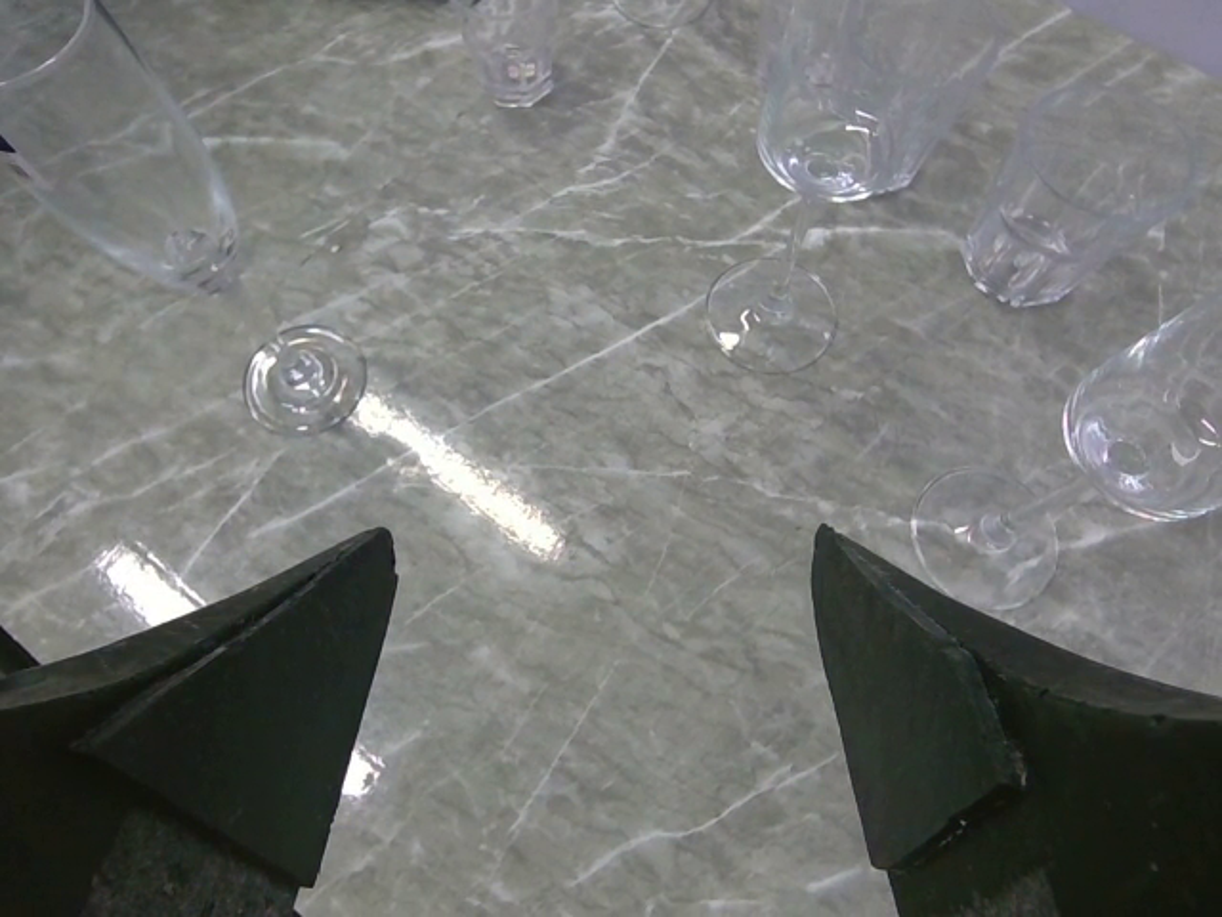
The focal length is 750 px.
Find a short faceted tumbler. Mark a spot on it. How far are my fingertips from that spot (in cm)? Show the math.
Where the fingertips would meet: at (598, 548), depth ≈ 14.9 cm
Short faceted tumbler: at (506, 33), depth ≈ 49.1 cm
Ahead = object depth − fingertip depth = 49.1 − 14.9 = 34.2 cm
Right of the fingertips ≈ -7.3 cm
Down from the fingertips ≈ -29.7 cm
Total distance = √(ahead² + right² + down²) = √(34.2² + (-7.3)² + (-29.7)²) = 45.9 cm
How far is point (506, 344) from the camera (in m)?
0.417
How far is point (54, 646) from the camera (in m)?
0.358
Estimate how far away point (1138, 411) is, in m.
0.248
